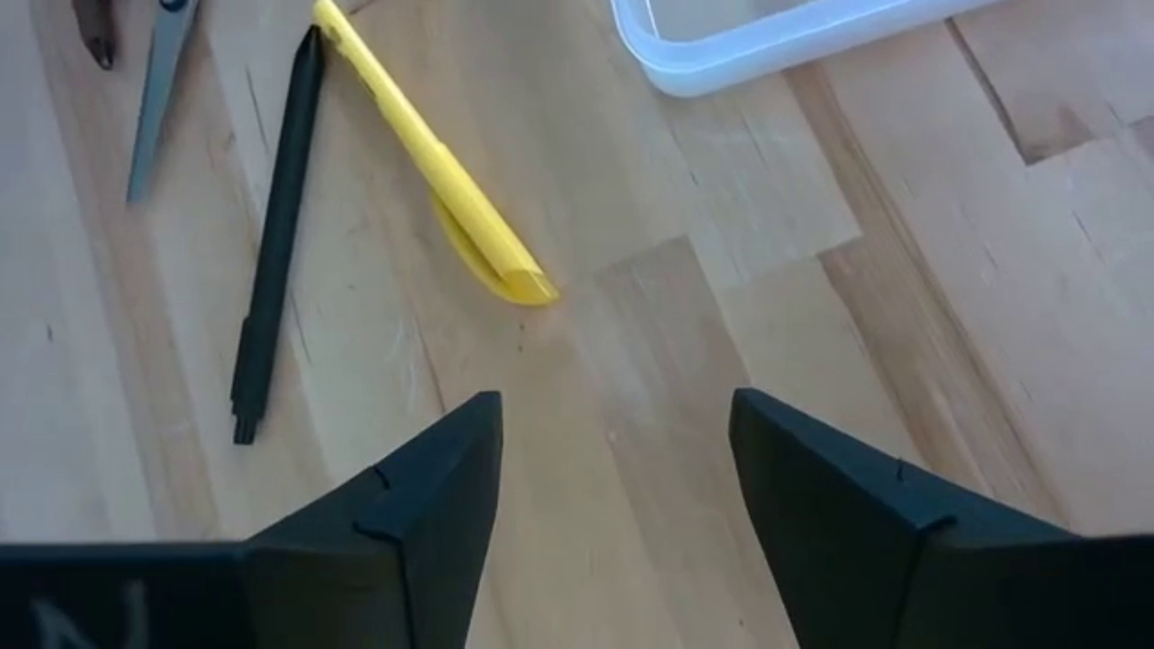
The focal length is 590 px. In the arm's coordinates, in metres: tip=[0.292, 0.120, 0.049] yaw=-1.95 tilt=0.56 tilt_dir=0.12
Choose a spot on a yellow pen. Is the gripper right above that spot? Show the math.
Yellow pen: pixel (498, 260)
Going straight down, the gripper lands at: (675, 415)
Gap right in the picture ≈ -0.049 m
Gap up in the picture ≈ 0.045 m
Picture right, in the arm's axes = (cos(yaw), sin(yaw)) = (cos(-1.95), sin(-1.95)) = (-0.370, -0.929)
Picture up, in the arm's axes = (-sin(yaw), cos(yaw)) = (0.929, -0.370)
Move = gap right × picture right + gap up × picture up = -0.049 × (-0.370, -0.929) + 0.045 × (0.929, -0.370) = (0.060, 0.029) m
New position = tip + move = (0.292, 0.120) + (0.060, 0.029) = (0.352, 0.149) m
Length of the move = √(0.060² + 0.029²) = 0.067 m
Lined up (within 0.02 m)? 0.067 ≥ 0.02, so no
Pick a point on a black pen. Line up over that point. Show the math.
Black pen: pixel (262, 323)
Going straight down, the gripper lands at: (675, 415)
Gap right in the picture ≈ -0.133 m
Gap up in the picture ≈ 0.029 m
Picture right, in the arm's axes = (cos(yaw), sin(yaw)) = (cos(-1.95), sin(-1.95)) = (-0.370, -0.929)
Picture up, in the arm's axes = (-sin(yaw), cos(yaw)) = (0.929, -0.370)
Move = gap right × picture right + gap up × picture up = -0.133 × (-0.370, -0.929) + 0.029 × (0.929, -0.370) = (0.076, 0.113) m
New position = tip + move = (0.292, 0.120) + (0.076, 0.113) = (0.368, 0.233) m
Length of the move = √(0.076² + 0.113²) = 0.136 m
Lined up before moving (within 0.02 m)? 0.136 ≥ 0.02, so no
